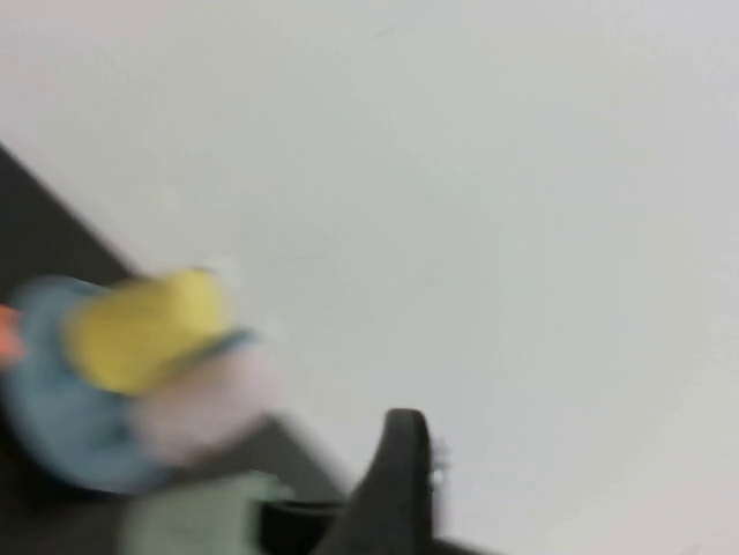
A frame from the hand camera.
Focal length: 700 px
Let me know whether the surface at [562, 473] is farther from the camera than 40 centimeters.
yes
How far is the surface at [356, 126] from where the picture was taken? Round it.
around 66 centimeters
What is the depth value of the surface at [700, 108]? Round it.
around 67 centimeters
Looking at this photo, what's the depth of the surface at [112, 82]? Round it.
around 63 centimeters
